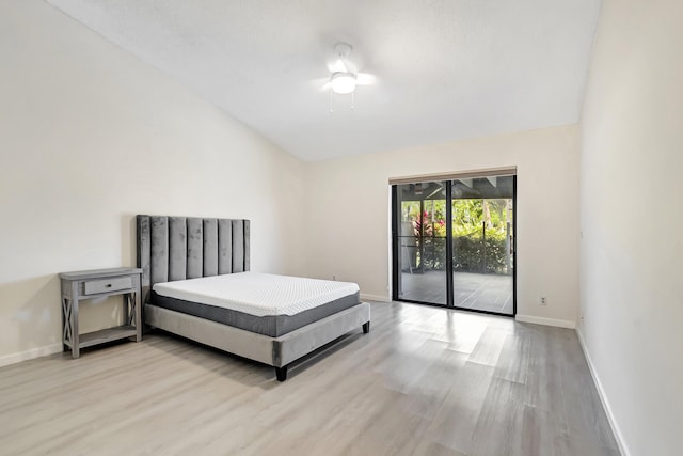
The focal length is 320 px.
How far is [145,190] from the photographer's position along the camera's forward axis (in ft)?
12.1

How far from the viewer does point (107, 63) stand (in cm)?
335

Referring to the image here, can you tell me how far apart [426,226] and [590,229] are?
2315mm

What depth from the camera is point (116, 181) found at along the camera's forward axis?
3.45 m

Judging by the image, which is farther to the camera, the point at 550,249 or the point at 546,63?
the point at 550,249

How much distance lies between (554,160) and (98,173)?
5.10m

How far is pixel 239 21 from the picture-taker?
284 centimetres

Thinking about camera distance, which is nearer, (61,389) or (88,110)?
(61,389)

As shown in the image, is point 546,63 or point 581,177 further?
point 581,177

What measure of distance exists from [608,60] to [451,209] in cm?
268

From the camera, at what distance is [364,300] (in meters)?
5.18

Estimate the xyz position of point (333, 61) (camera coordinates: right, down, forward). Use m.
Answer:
(-0.08, -1.67, 3.17)

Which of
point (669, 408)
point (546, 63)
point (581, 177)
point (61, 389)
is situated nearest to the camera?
point (669, 408)

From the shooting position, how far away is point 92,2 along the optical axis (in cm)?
290

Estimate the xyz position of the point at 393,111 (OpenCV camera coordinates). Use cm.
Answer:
(65, -146, 396)

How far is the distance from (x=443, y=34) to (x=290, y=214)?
3807mm

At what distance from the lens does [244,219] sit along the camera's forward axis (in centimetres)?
481

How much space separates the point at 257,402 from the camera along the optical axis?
219 cm

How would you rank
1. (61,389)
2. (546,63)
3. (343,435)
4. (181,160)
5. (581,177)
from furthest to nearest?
1. (181,160)
2. (581,177)
3. (546,63)
4. (61,389)
5. (343,435)

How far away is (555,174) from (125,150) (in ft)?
16.3

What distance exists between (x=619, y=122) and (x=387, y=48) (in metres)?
1.89

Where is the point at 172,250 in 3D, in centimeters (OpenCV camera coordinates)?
(-205, 27, 383)

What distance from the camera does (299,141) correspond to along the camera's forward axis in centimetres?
517
